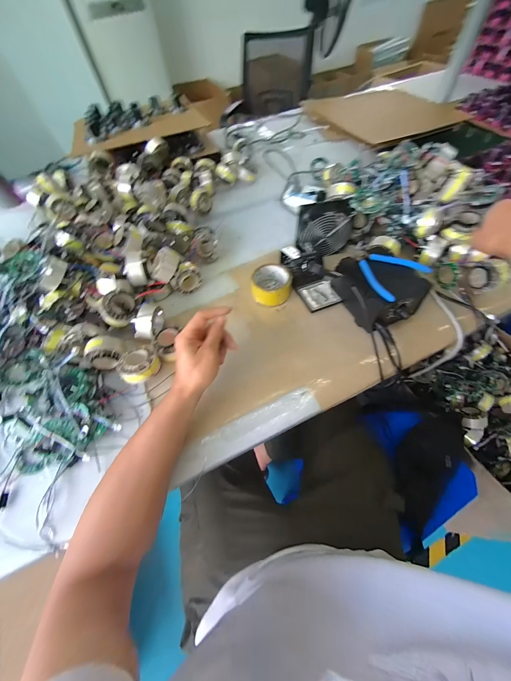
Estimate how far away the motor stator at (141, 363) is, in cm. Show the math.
Edge pixels: (120, 377), (155, 353)
Real span ≈ 7.7 cm
Span in the image = √((155 - 120)² + (377 - 353)²) = 42 px
Focal length ≈ 250 px
Distance from the camera = focal length × real span / span in the image = 250 × 7.7 / 42 = 45.8 cm
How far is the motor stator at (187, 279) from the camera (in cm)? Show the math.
Edge pixels: (195, 264), (179, 292)
Real span ≈ 7.3 cm
Span in the image = √((195 - 179)² + (292 - 264)²) = 32 px
Distance from the camera = focal length × real span / span in the image = 250 × 7.3 / 32 = 57.0 cm
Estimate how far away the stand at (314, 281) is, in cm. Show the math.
Edge pixels: (291, 246), (323, 309)
Real span ≈ 15.6 cm
Span in the image = √((323 - 291)² + (309 - 246)²) = 71 px
Distance from the camera = focal length × real span / span in the image = 250 × 15.6 / 71 = 54.9 cm
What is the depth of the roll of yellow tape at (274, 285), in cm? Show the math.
Edge pixels: (271, 264), (271, 307)
Real span ≈ 9.4 cm
Span in the image = 307 - 264 = 43 px
Distance from the camera = focal length × real span / span in the image = 250 × 9.4 / 43 = 54.7 cm
